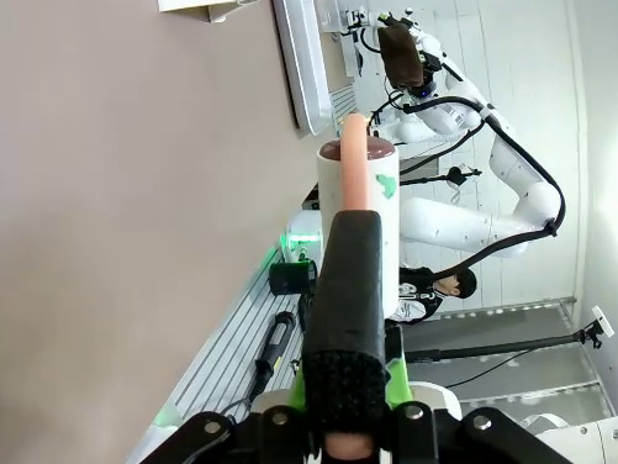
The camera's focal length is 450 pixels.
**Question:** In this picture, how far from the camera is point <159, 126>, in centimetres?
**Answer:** 39.8 centimetres

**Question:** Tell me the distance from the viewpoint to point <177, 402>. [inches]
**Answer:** 23.4 inches

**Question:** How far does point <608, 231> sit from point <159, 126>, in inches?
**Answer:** 146.0 inches

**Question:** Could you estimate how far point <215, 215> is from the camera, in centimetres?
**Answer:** 49.9 centimetres

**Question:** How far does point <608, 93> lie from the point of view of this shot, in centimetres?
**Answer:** 273.0 centimetres

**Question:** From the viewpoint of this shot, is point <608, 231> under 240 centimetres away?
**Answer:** no

